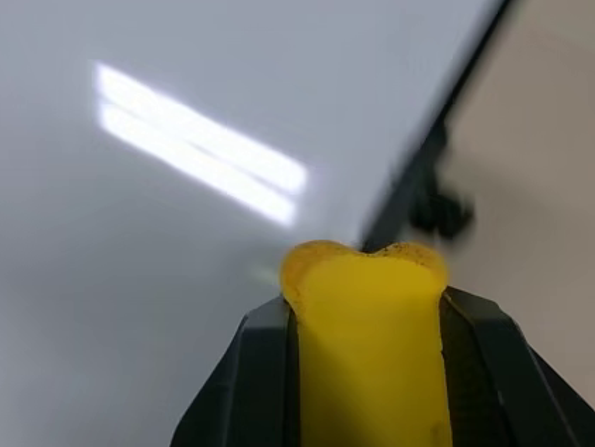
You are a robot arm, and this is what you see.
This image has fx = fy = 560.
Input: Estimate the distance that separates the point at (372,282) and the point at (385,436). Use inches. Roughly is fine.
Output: 1 inch
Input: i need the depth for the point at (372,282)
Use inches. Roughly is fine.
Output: 4 inches
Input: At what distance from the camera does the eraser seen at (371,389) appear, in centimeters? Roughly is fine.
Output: 9 centimeters
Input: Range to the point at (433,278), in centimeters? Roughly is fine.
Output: 10 centimeters
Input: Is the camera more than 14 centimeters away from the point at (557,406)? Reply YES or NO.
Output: NO
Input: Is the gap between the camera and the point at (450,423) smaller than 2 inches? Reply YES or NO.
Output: NO
